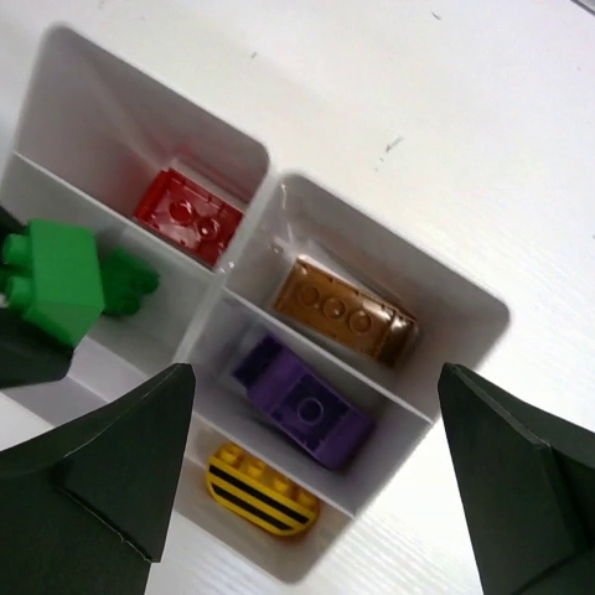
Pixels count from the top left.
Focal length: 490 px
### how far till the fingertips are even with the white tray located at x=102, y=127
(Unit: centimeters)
~13 centimeters.

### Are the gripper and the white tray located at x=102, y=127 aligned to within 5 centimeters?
No.

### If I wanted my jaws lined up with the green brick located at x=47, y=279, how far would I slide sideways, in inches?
Left 3 inches.

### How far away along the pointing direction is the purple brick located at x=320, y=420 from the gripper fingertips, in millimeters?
~34 millimeters.

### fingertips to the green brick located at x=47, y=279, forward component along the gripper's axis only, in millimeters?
~16 millimeters.

